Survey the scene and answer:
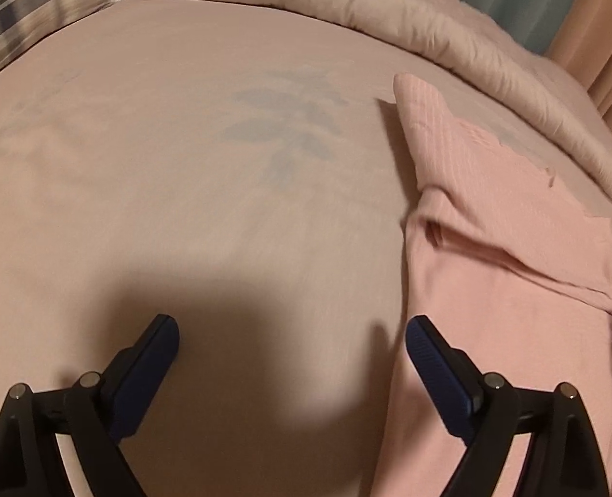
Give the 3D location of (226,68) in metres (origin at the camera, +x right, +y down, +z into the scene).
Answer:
(-0.070, -0.161, 0.223)

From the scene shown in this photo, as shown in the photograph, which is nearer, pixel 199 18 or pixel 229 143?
pixel 229 143

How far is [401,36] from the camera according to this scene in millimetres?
360

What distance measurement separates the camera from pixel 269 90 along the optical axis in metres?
0.22

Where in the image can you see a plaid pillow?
(1, 19)

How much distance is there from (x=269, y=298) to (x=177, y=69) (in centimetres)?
22.1

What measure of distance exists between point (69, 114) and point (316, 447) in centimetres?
29.0

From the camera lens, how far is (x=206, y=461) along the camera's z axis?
3.82 inches

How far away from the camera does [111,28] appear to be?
250mm

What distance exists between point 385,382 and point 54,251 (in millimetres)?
193

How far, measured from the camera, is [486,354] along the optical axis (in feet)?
0.48

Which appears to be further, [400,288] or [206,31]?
[206,31]

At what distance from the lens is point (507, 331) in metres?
0.15

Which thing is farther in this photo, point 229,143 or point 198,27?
point 198,27

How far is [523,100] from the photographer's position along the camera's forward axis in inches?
14.13

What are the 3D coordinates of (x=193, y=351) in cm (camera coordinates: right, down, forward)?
(-5.0, 4.6, 12.1)

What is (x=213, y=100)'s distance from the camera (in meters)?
0.20

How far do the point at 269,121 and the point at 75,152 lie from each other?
0.476 feet
